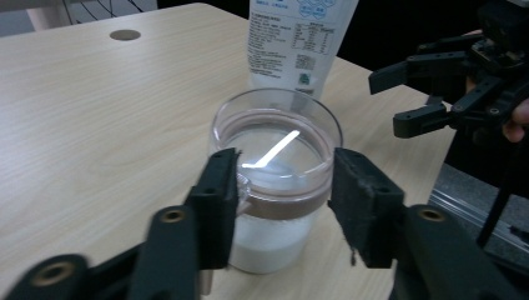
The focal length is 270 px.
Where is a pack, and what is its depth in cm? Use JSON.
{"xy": [300, 43], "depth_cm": 28.4}
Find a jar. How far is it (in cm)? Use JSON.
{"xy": [275, 133], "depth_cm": 18.7}
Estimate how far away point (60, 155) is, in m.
0.26
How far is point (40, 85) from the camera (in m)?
0.33
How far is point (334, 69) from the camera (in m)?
0.48
